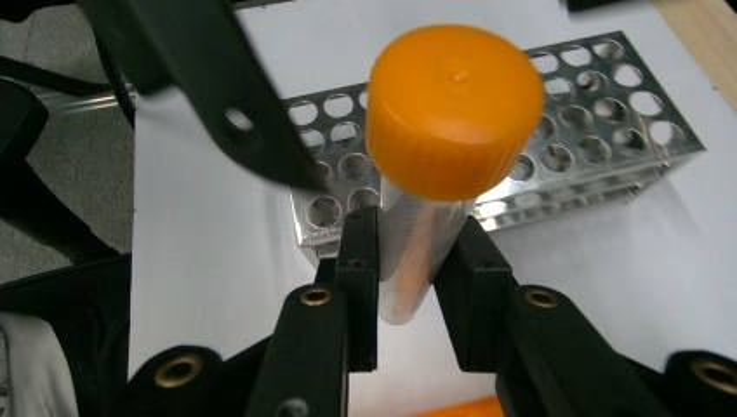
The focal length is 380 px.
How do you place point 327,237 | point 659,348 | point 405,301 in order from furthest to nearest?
point 659,348 → point 327,237 → point 405,301

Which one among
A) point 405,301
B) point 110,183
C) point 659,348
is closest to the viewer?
point 405,301

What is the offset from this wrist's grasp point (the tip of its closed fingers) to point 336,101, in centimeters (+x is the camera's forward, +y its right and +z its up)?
(13.8, -3.0, 7.7)

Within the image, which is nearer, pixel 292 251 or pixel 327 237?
pixel 327 237

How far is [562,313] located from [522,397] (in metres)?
0.016

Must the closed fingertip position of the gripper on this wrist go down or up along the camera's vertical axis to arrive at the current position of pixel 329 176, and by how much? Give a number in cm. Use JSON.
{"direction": "up", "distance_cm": 2.6}

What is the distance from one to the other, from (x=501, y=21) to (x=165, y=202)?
0.347 meters

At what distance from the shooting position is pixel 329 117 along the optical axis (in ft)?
0.777

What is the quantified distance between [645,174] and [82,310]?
520mm

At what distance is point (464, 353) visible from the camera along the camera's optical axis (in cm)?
7.8

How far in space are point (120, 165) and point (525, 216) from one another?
3.894 feet

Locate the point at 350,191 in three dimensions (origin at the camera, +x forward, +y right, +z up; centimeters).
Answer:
(21.8, -1.0, 0.9)

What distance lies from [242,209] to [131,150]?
1.039 m

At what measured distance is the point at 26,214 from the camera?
1.336 feet

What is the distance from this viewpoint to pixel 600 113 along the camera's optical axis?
23.7cm

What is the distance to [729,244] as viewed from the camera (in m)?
0.271

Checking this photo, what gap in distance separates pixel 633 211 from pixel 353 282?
0.961 feet

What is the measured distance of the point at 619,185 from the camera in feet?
0.815

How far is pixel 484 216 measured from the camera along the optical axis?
0.246m

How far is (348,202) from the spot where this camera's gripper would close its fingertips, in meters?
0.107

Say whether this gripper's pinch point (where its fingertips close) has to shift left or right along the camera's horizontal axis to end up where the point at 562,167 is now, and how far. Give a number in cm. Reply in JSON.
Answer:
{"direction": "right", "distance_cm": 10.6}

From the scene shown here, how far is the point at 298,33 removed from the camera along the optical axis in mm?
368

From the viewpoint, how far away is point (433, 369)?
247 millimetres

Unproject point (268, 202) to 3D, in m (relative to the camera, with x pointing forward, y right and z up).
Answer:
(0.299, -0.079, 0.005)

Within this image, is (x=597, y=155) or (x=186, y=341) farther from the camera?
(x=186, y=341)

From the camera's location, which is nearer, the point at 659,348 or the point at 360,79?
the point at 659,348

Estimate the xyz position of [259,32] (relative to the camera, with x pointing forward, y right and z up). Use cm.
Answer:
(37.0, -10.7, 17.3)
